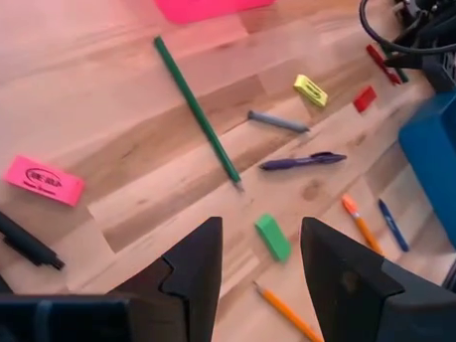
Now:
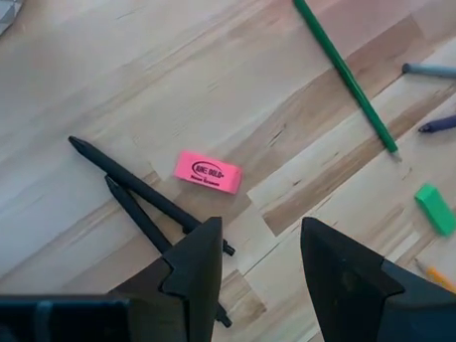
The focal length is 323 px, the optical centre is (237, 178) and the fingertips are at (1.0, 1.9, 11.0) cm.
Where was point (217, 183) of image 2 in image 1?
[54, 192]
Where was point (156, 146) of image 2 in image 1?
out of view
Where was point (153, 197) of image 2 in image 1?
out of view
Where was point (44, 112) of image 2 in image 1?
out of view
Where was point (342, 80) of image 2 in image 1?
[193, 115]
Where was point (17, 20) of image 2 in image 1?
out of view
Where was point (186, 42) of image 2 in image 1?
[40, 54]
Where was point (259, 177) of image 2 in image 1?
[103, 192]
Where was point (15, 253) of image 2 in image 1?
out of view
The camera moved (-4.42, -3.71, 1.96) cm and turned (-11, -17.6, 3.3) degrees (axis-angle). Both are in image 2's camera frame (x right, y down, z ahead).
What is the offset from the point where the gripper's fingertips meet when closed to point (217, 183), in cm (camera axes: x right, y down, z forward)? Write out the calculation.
In image 1: (54, 192)
Lens distortion: small
Without the rotation = (54, 192) rotated by (11, 17.6, -3.3) degrees = (167, 138)
Disparity in x = 167 - 217 = -50 px
Pixels from centre = 167 - 237 = -70 px
Depth = (focal length × move right - pixels from centre × move ahead) / disparity = (323 × (-4.42) - (-70) × 1.96) / (-50) = (-1427.66 - (-137.2)) / (-50) = -1290.46 / (-50) = 25.8 cm
Right of the camera = (x - centre x) × depth / focal length = (217 - 237) × 25.8 / 323 = -1.6 cm
Down from the camera = (y - centre y) × depth / focal length = (183 - 178) × 25.8 / 323 = 0.4 cm
Offset = (right, down, depth) - fingertips = (-1.6, 0.4, 25.8) - (1.0, 1.9, 11.0) = (-2.6, -1.5, 14.8) cm
Is that point where the fingertips would close? no
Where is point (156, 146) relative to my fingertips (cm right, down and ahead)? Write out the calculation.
In image 1: out of view, so can't triangulate
Depth ≈ 24.4 cm
Right of the camera = (x - centre x) × depth / focal length = (156 - 237) × 24.4 / 323 = -6.1 cm
Down from the camera = (y - centre y) × depth / focal length = (146 - 178) × 24.4 / 323 = -2.4 cm
Offset = (right, down, depth) - fingertips = (-6.1, -2.4, 24.4) - (1.0, 1.9, 11.0) = (-7.1, -4.3, 13.4) cm
Is that point where the fingertips would close? no
